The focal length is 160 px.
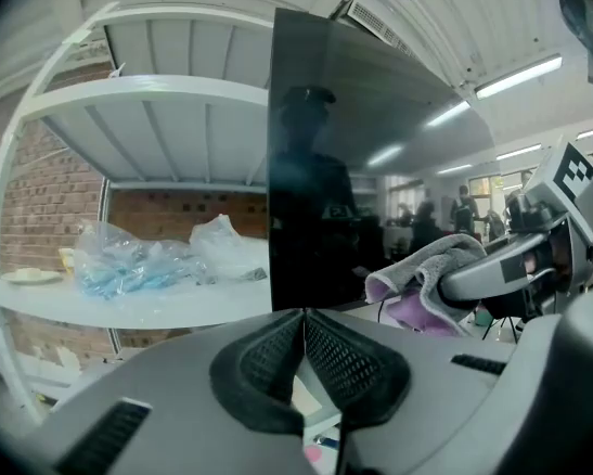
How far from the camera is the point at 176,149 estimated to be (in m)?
0.470

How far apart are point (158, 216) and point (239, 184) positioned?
0.473 meters

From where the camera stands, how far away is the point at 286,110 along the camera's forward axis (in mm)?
213

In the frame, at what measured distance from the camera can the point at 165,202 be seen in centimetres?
74.3

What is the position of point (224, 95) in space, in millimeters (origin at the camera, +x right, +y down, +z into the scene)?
(-157, -298, 263)

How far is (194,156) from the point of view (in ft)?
1.794

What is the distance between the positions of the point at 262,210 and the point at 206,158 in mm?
497

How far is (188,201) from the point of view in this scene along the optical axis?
0.803 m

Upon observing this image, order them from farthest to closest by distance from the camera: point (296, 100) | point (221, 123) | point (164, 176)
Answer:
point (164, 176), point (221, 123), point (296, 100)

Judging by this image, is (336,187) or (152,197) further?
(152,197)

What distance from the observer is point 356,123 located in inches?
8.92

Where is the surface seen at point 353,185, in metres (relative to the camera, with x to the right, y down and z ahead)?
(0.090, -0.081, 0.241)

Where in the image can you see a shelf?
(132, 298)

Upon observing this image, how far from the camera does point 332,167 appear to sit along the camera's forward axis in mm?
233

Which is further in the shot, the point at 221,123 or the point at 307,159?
the point at 221,123

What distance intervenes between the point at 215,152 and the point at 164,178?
392 mm

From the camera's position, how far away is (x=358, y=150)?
23.4 cm

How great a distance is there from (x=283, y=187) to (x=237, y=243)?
0.228m
